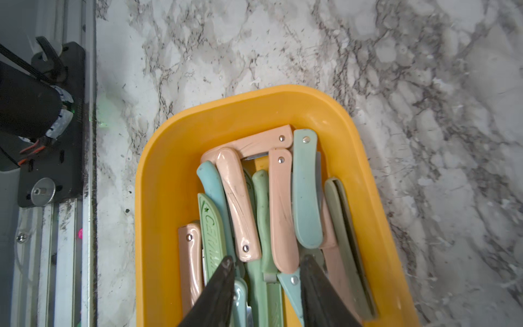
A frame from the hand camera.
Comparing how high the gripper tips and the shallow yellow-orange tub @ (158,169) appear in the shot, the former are lower.
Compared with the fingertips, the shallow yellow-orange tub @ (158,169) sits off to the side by 86 mm left.
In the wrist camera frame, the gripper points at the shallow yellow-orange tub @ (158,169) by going up.
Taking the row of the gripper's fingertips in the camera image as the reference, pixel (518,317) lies below it.
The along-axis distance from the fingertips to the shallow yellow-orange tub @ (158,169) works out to 67 mm.
